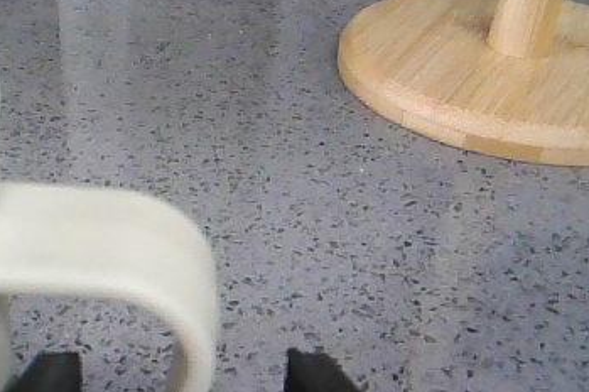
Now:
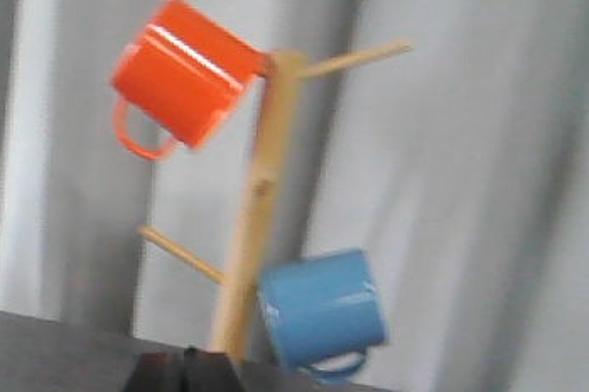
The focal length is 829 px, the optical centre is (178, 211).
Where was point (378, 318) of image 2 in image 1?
out of view
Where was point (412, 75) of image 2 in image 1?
out of view
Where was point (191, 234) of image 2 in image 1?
out of view
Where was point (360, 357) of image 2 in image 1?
out of view
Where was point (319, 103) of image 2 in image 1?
out of view
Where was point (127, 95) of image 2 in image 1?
out of view
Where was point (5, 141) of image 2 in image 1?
out of view
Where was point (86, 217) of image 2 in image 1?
out of view
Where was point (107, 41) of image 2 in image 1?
out of view
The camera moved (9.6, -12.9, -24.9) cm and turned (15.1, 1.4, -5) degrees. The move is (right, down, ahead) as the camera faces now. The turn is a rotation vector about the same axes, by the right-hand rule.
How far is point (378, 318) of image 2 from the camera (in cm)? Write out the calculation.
Same point in image 1: out of view, so can't triangulate
Depth by eye ≈ 50.9 cm
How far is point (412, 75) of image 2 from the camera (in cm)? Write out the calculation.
Same point in image 1: out of view, so can't triangulate
Depth by eye ≈ 59.9 cm
